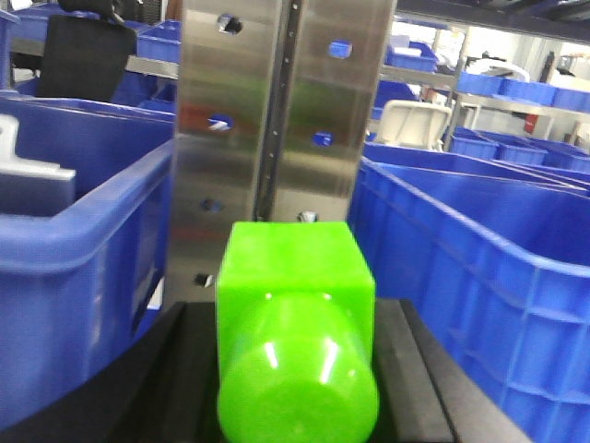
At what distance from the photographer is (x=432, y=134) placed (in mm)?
2424

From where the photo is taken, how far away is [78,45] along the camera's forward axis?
5.720 feet

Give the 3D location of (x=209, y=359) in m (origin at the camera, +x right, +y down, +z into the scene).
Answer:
(-0.015, 0.033, 0.095)

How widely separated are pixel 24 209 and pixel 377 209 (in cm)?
42.1

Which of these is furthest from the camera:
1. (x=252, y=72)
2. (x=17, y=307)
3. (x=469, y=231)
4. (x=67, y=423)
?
(x=469, y=231)

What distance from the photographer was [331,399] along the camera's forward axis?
7.8cm

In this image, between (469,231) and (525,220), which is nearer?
(469,231)

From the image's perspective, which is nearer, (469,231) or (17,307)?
(17,307)

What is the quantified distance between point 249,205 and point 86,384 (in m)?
0.185

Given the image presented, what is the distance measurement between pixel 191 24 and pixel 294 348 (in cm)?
19.3

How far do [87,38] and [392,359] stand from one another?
1968 millimetres

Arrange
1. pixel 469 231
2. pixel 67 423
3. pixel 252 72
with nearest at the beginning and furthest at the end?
pixel 67 423, pixel 252 72, pixel 469 231

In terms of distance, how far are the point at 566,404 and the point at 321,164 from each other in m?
0.204

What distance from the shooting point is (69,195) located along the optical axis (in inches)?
8.01

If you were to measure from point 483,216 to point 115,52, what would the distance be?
1576 mm

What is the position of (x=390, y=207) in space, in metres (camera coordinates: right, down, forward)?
(0.118, 0.007, 0.508)

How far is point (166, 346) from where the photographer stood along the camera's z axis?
0.095 metres

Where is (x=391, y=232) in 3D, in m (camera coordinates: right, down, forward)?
(0.116, 0.034, 0.497)

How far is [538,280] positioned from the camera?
0.257 m

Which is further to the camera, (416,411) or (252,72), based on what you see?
(252,72)

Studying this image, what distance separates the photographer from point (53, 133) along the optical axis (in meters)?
0.598

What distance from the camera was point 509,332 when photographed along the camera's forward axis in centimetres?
27.6

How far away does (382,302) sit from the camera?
0.354 ft
